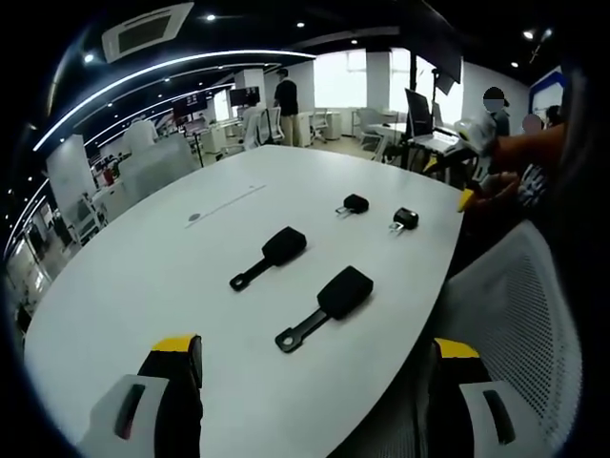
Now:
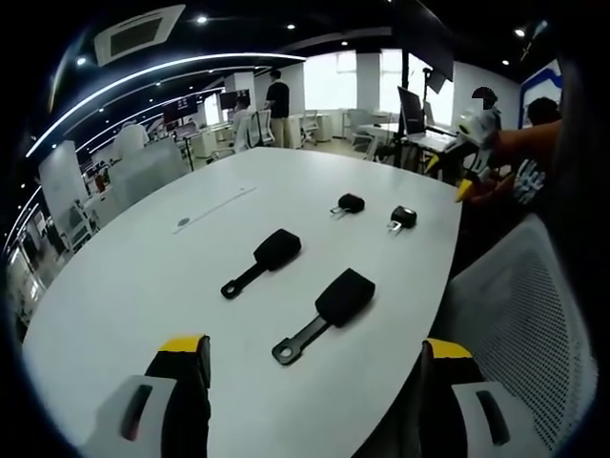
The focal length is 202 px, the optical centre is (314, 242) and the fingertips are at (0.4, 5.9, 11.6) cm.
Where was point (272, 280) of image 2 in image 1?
[278, 274]
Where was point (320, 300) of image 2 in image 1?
[321, 294]
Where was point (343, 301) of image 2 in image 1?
[343, 297]
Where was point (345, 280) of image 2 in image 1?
[345, 276]
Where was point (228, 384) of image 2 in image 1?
[232, 370]
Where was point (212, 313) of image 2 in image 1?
[219, 305]
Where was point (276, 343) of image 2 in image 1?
[279, 332]
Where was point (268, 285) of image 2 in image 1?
[274, 280]
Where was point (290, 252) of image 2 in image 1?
[296, 248]
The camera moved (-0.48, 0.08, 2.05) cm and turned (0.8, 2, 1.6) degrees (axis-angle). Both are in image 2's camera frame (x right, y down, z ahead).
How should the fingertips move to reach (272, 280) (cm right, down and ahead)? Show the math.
Same point in image 1: (278, 274)
Lens distortion: small
Corrected for the turn = (278, 274) rotated by (-0.8, -2, -1.6) degrees = (272, 278)
Disparity in y = 278 - 280 = -2 px, too small to triangulate
Depth by eye ~ 31.0 cm
Right of the camera ~ -6.6 cm
Down from the camera ~ 5.9 cm
From the fingertips = (right, down, depth) - fingertips = (-6.6, 5.9, 31.0) - (0.4, 5.9, 11.6) = (-7.0, 0.0, 19.4) cm
If I closed now, would that point be between the fingertips? no
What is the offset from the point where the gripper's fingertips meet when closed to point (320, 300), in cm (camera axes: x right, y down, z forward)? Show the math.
Same point in image 1: (321, 294)
Lens distortion: small
Corrected for the turn = (321, 294) rotated by (-0.8, -2, -1.6) degrees = (315, 297)
Disparity in x = 315 - 320 = -5 px, too small to triangulate
Depth by eye ~ 25.3 cm
Right of the camera = (x - centre x) * depth / focal length = (320 - 314) * 25.3 / 202 = 0.8 cm
Down from the camera = (y - centre y) * depth / focal length = (300 - 242) * 25.3 / 202 = 7.3 cm
From the fingertips = (right, down, depth) - fingertips = (0.8, 7.3, 25.3) - (0.4, 5.9, 11.6) = (0.4, 1.4, 13.7) cm
If I closed now, would that point be between the fingertips? no
